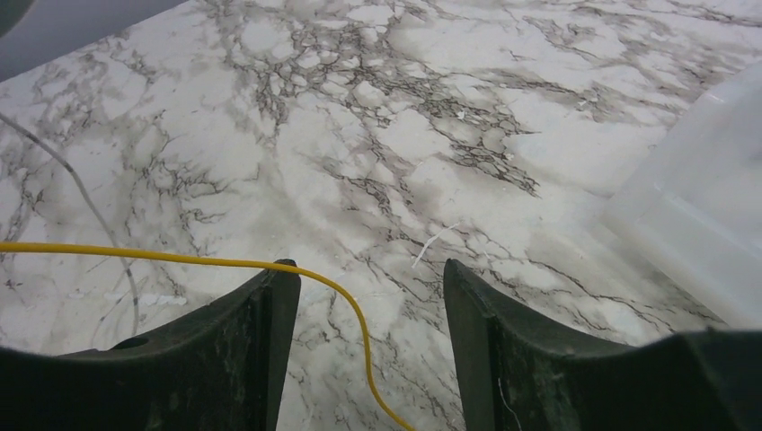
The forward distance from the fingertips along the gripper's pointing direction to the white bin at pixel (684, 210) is 2.6 cm.
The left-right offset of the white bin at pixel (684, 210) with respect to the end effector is 13.3 cm right.
